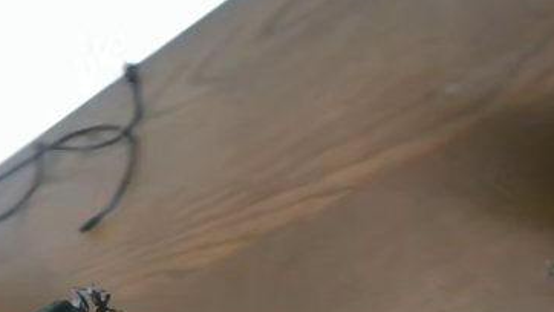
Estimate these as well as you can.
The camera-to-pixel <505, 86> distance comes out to 36.8 cm.
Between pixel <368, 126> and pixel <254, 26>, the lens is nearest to pixel <368, 126>.
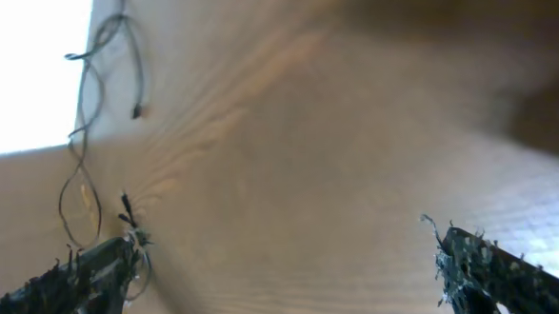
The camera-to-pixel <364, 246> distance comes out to 18.9 cm.
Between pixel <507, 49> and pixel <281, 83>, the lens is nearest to pixel <507, 49>.
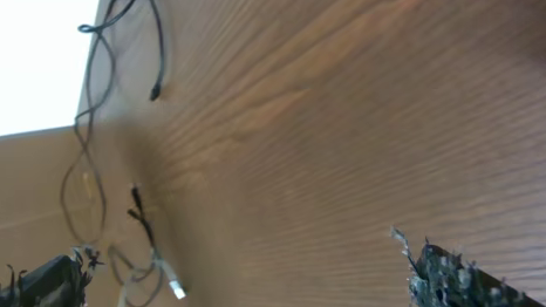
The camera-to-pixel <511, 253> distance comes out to 16.8 cm.
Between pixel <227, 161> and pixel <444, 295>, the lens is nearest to pixel <444, 295>.
